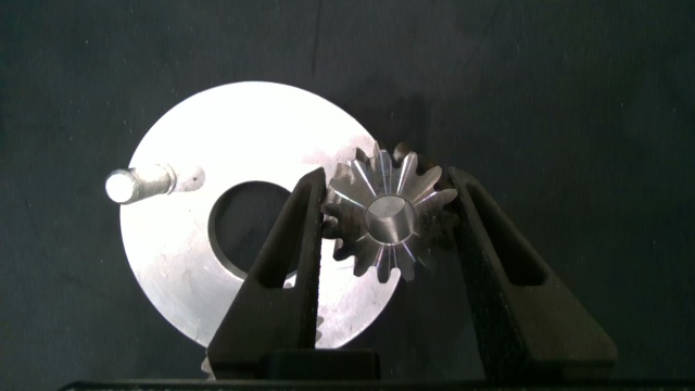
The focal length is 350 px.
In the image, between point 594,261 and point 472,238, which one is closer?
point 472,238

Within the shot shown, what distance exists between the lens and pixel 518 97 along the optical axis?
0.508 ft

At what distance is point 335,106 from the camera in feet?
0.502

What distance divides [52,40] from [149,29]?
0.155 feet

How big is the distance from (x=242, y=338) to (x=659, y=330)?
0.668ft

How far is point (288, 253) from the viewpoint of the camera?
8.9 centimetres

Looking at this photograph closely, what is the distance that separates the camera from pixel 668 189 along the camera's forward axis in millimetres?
158

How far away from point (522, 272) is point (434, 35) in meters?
0.112

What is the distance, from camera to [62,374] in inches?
7.68

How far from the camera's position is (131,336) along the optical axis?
18.8 cm

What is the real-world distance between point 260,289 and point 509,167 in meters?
0.129

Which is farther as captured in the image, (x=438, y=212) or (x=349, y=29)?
(x=349, y=29)

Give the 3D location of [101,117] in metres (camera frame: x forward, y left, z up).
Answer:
(0.167, 0.120, 0.037)

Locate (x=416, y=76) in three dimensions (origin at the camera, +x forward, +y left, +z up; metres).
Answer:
(0.156, -0.028, 0.053)

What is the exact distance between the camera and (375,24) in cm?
15.4

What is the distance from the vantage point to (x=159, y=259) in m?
0.169

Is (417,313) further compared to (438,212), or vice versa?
(417,313)

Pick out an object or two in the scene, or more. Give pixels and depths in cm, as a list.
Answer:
- bare pin (137, 186): 13.8 cm
- disc (174, 261): 16.9 cm
